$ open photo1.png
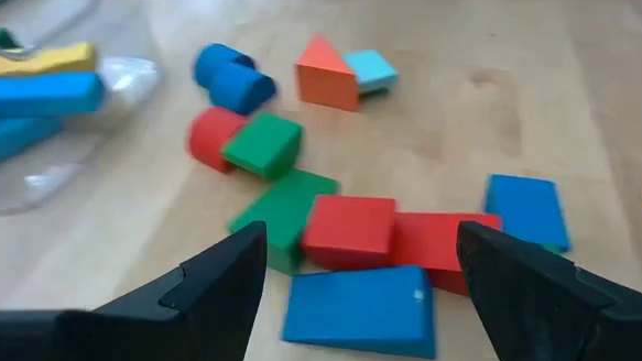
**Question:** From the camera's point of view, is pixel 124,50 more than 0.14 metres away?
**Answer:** yes

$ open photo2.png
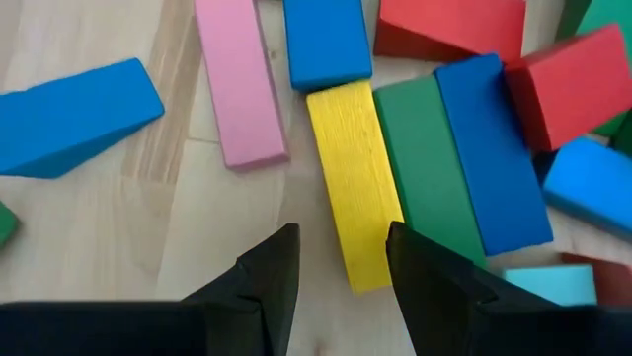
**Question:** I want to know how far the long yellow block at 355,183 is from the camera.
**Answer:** 0.120 metres

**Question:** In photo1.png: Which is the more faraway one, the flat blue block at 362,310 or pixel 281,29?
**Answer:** pixel 281,29

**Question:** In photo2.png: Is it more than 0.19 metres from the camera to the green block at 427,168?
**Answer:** no

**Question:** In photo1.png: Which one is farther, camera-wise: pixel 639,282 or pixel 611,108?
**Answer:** pixel 611,108

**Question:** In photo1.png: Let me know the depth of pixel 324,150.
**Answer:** 0.217 metres

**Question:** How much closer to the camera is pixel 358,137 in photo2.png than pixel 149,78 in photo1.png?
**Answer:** 0.140 metres

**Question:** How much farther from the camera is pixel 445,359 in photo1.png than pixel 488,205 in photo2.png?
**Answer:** 0.026 metres

